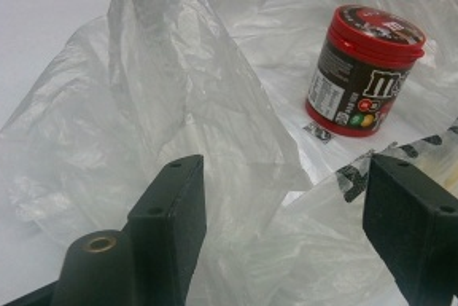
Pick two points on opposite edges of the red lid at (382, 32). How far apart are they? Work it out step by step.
Real size: about 6.1 cm
Opposite edges: (332, 20), (423, 43)
Size in pixels = sqrt((423 - 332)^2 + (43 - 20)^2) = 94 px
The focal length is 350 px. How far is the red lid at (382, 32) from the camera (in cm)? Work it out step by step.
Depth = focal length * real size / size in pixels = 350 * 6.1 / 94 = 22.7 cm
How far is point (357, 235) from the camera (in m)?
0.146
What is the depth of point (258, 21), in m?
0.296
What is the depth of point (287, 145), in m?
0.124
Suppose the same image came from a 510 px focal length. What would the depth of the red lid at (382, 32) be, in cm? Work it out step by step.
Depth = focal length * real size / size in pixels = 510 * 6.1 / 94 = 33.1 cm
